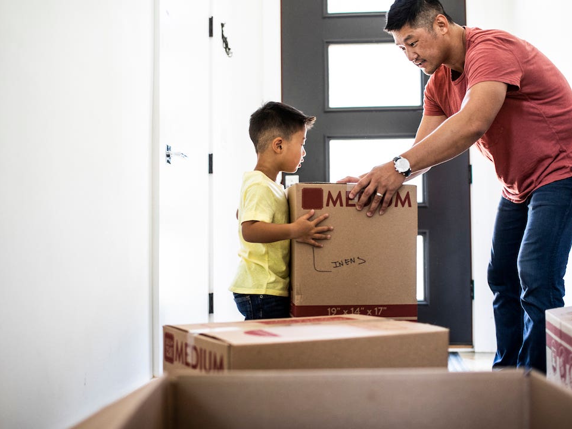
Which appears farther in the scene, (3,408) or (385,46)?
(385,46)

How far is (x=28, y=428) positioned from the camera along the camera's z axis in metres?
1.07

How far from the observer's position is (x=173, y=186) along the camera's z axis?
2071 millimetres

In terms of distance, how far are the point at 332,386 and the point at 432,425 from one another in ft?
0.29

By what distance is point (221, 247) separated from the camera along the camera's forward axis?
2.71 meters

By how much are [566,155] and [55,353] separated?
1305 mm

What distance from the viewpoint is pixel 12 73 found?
104 centimetres

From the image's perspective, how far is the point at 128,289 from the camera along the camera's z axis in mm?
1652

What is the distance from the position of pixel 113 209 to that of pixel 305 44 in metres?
1.68

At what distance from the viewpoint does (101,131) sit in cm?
146

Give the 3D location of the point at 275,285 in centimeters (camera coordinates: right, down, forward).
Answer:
(-3, 19, 147)

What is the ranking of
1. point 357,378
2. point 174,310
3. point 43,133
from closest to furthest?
point 357,378 < point 43,133 < point 174,310

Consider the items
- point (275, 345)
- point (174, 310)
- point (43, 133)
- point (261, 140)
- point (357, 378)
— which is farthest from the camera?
point (174, 310)

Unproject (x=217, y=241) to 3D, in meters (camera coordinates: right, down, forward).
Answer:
(-0.33, 0.13, 2.67)

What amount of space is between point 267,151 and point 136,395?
4.34 ft

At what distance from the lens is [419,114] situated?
2.81 m

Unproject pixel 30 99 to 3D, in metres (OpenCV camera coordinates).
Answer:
(-0.51, -0.23, 1.11)

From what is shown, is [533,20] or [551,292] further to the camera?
[533,20]

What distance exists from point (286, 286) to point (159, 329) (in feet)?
2.21

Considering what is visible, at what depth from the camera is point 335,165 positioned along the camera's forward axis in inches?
112

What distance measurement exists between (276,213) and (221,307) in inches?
53.6

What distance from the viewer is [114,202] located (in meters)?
1.56

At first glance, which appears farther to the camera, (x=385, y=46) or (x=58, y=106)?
(x=385, y=46)
